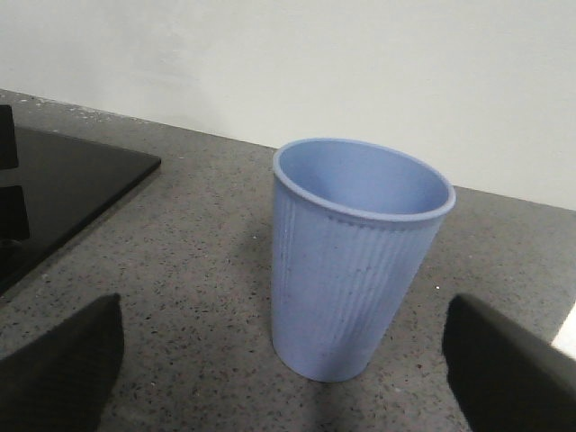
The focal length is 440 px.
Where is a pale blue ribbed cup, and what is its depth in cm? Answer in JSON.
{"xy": [355, 261], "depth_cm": 16.7}
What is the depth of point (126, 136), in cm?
45.3
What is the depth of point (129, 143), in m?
0.439
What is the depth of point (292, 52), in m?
0.448
